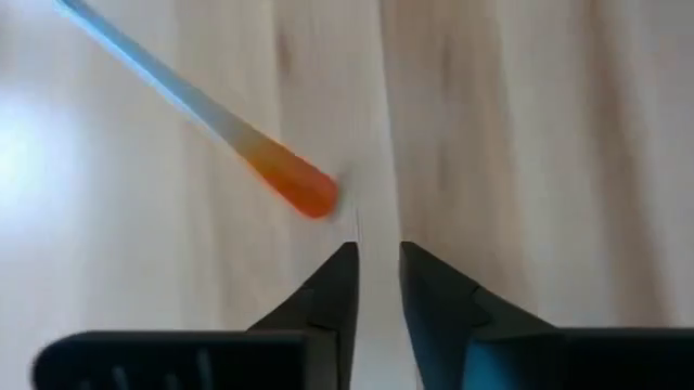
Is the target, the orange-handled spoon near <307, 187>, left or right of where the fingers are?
Left
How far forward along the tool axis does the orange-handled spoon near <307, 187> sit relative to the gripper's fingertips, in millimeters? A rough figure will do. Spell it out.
Twenty-one millimetres
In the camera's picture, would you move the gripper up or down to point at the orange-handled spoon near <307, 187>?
Up
